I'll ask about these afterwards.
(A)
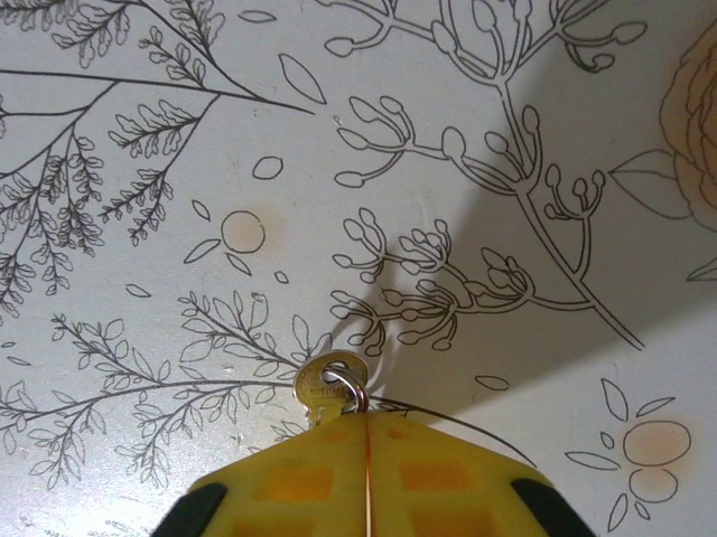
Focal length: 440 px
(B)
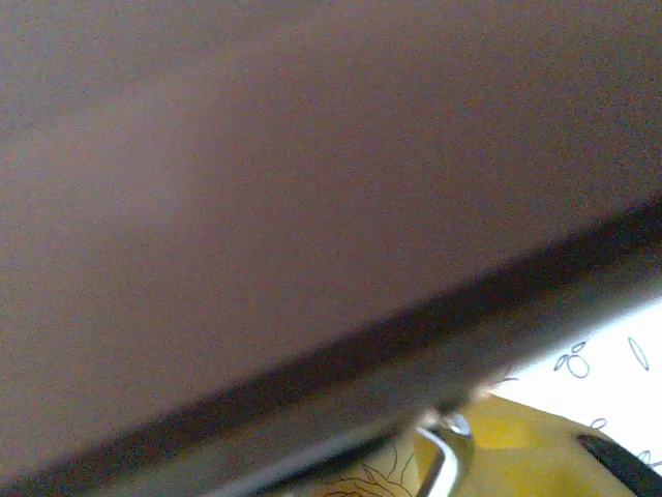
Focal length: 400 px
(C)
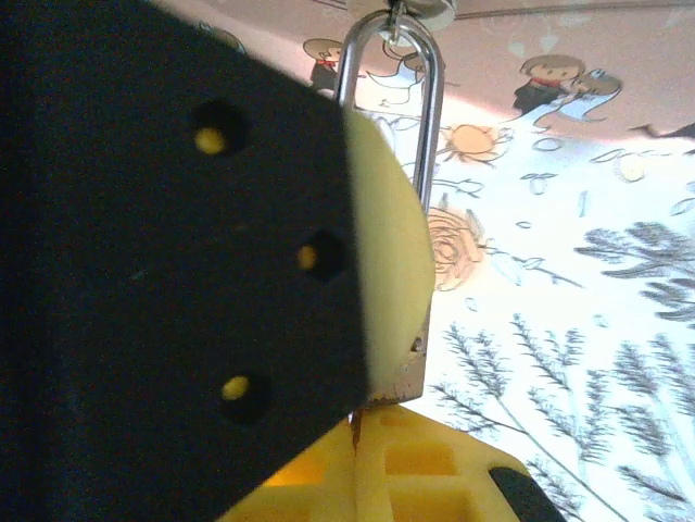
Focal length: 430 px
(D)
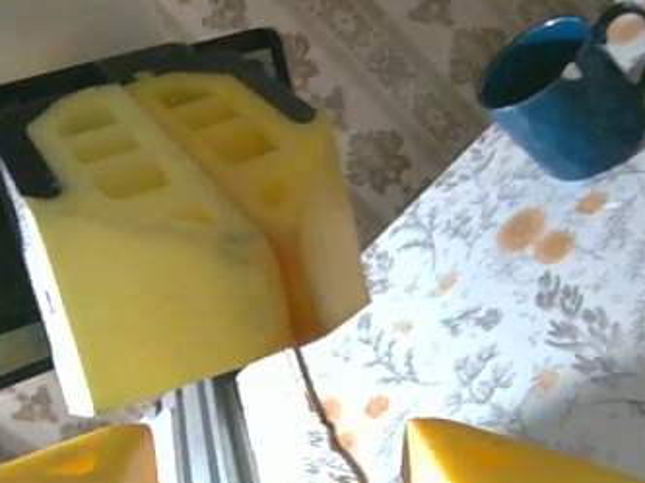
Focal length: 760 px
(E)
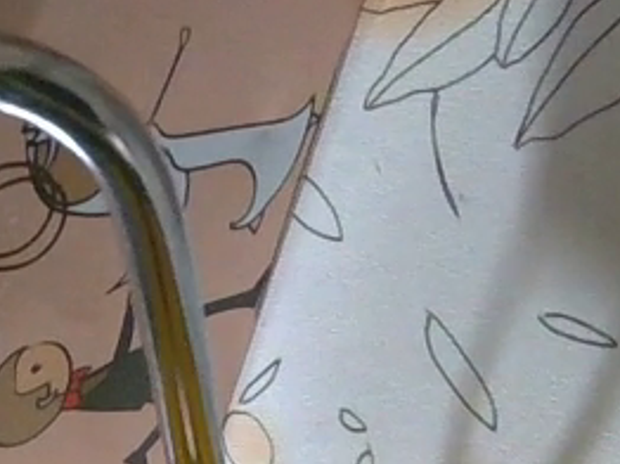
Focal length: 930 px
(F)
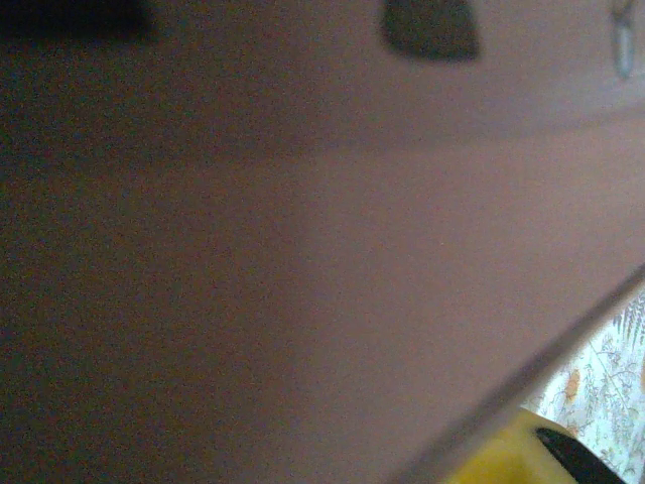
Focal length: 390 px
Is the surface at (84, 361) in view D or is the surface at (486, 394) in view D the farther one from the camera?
The surface at (486, 394) in view D
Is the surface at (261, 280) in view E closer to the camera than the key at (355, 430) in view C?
No
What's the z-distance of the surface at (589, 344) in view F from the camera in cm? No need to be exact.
26 cm
